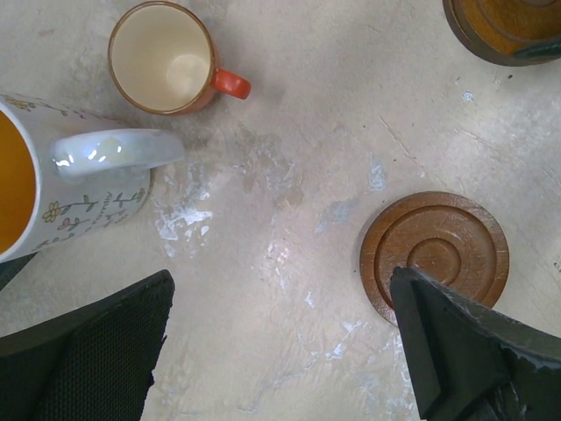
Operator: the depth at the spot at column 82, row 21?
Robot: 11.2 inches.
Operator: How far back from the lens is the spot at column 288, row 304?
Robot: 11.7 inches.
Operator: For this image, determine the depth of the spot at column 196, row 88.
Robot: 11.0 inches.
Operator: The spot at column 264, row 167 and the spot at column 40, row 156: which of them is farther from the lens?
Robot: The spot at column 264, row 167.
Operator: If I'm looking through this camera, how far away is the spot at column 40, row 338?
Robot: 3.4 inches.
Operator: the camera and the spot at column 387, row 106 less than 21 inches apart?
Robot: Yep.
